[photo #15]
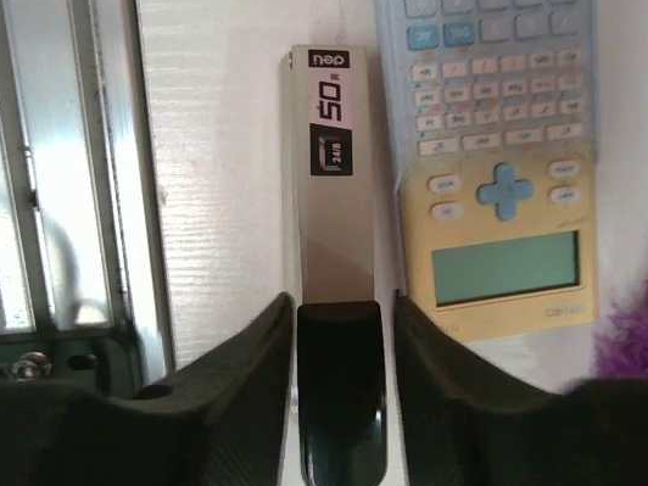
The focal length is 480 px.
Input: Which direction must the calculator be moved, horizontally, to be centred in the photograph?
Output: Left.
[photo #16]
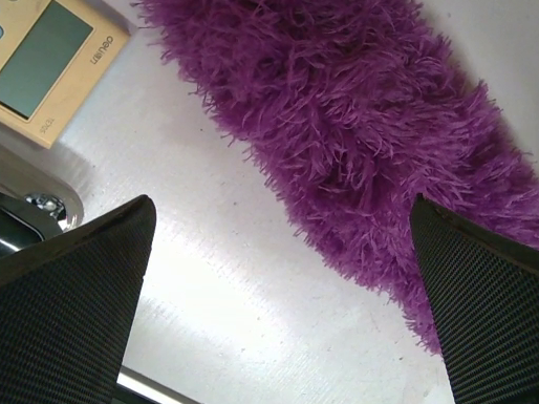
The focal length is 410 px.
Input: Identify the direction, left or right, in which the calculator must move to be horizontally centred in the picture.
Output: Right.
